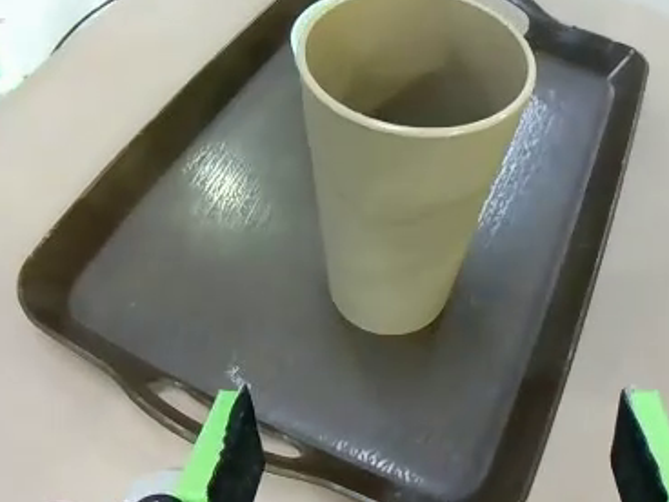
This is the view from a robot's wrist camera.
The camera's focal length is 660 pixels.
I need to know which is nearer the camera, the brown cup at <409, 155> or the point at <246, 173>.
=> The brown cup at <409, 155>.
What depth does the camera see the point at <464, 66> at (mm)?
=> 267mm.
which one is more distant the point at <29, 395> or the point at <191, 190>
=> The point at <191, 190>.
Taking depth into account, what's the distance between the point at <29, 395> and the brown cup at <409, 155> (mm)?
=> 250mm.
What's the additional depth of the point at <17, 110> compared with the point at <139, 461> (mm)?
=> 153mm.
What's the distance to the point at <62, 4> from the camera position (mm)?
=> 643mm.
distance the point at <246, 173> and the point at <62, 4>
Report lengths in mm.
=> 397mm.
